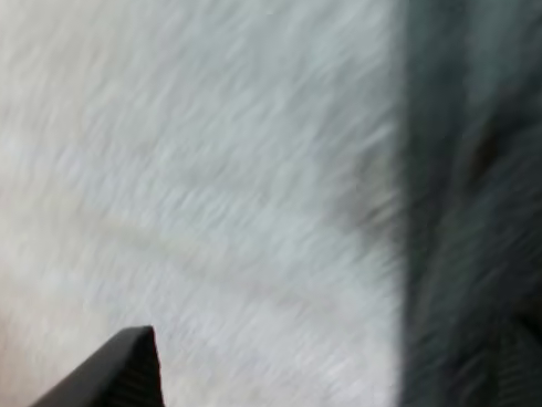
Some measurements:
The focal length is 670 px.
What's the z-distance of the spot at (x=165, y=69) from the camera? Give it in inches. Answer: roughly 8.2 inches
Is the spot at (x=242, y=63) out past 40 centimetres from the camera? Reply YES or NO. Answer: NO
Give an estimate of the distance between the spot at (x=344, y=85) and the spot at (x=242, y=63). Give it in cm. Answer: roughly 3.3 centimetres
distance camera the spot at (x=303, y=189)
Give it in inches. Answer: roughly 7.4 inches
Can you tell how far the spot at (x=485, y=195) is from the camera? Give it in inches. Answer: roughly 6.0 inches
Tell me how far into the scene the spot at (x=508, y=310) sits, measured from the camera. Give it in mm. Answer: roughly 158 millimetres
